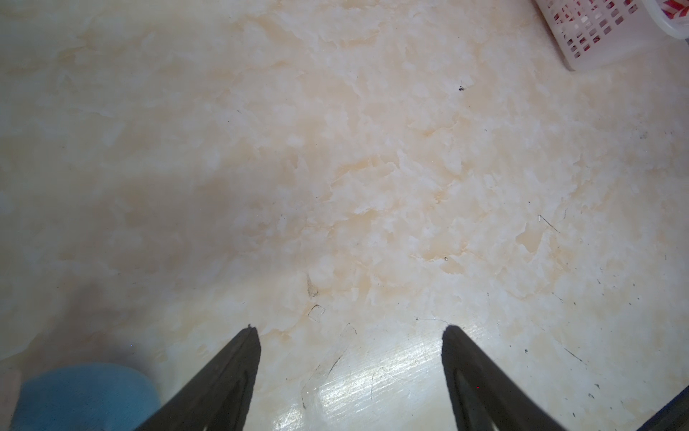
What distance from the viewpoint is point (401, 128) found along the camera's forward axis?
27.2 cm

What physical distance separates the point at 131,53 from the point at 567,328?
51.9 centimetres

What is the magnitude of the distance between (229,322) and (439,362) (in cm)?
19.3

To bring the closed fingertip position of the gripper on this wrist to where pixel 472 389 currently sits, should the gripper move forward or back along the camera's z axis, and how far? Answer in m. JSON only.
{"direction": "back", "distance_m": 0.021}

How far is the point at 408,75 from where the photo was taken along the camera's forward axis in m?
0.29

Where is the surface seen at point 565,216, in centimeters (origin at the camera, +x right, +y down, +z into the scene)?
(27.0, 0.7, 29.7)

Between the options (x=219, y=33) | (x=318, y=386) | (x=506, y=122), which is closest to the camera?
(x=318, y=386)

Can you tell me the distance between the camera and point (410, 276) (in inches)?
9.40

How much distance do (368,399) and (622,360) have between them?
0.30m

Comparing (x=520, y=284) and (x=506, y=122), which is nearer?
(x=520, y=284)

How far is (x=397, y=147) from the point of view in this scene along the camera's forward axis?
0.871 feet

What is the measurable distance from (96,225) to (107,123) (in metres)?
0.08

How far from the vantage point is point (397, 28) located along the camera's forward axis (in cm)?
30.1

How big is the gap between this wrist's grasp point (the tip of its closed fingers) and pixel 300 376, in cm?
13.8

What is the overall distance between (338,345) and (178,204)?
0.18 meters

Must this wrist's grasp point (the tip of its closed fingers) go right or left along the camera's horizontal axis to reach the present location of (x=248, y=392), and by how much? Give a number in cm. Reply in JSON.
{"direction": "left", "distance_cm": 3.6}

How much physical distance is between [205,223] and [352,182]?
139 mm

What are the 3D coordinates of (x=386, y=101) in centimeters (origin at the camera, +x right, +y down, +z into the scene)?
(4.6, -11.6, 27.5)

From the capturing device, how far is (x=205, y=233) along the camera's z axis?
207mm

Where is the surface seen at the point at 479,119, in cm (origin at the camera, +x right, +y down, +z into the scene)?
(16.6, -10.4, 29.9)

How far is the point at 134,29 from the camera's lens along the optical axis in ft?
0.76

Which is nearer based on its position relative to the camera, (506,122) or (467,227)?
(467,227)

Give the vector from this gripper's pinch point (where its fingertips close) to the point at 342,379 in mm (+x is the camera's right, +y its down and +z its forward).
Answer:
(-4, 86, 112)

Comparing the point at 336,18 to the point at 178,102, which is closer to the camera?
the point at 178,102

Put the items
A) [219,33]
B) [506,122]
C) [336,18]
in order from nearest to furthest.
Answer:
[219,33]
[336,18]
[506,122]

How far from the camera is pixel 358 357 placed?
0.699 ft

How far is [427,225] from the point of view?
0.25 m
